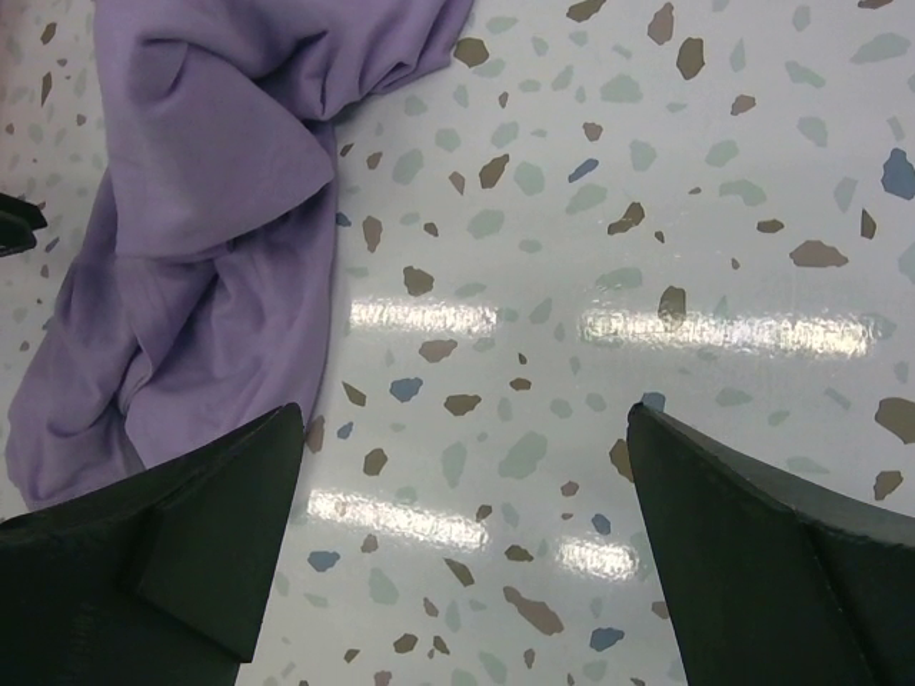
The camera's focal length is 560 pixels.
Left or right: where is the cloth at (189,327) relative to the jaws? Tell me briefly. The cloth at (189,327)? left.
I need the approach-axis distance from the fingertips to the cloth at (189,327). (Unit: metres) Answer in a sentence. I'd say 0.129 meters.
